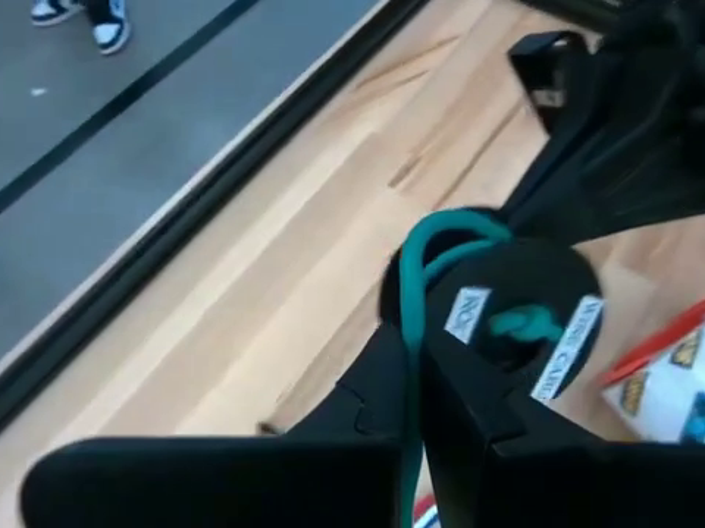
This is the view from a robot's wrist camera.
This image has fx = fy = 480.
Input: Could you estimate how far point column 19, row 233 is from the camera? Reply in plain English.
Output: The depth of point column 19, row 233 is 135.8 centimeters.
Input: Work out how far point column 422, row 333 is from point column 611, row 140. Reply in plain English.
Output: The actual distance between point column 422, row 333 and point column 611, row 140 is close to 10.7 centimeters.
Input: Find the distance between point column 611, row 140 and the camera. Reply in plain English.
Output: The distance from the camera to point column 611, row 140 is 15.4 centimeters.
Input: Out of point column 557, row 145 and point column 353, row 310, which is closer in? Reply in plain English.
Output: Between point column 557, row 145 and point column 353, row 310, the one more in the foreground is point column 557, row 145.
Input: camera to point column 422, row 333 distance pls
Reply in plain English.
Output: Point column 422, row 333 sits 9.6 centimeters from the camera.
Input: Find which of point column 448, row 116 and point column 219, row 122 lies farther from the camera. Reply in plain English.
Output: Of point column 448, row 116 and point column 219, row 122, the more remote from the camera is point column 219, row 122.
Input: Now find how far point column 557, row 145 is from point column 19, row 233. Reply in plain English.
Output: The distance from point column 19, row 233 to point column 557, row 145 is 156.7 centimeters.
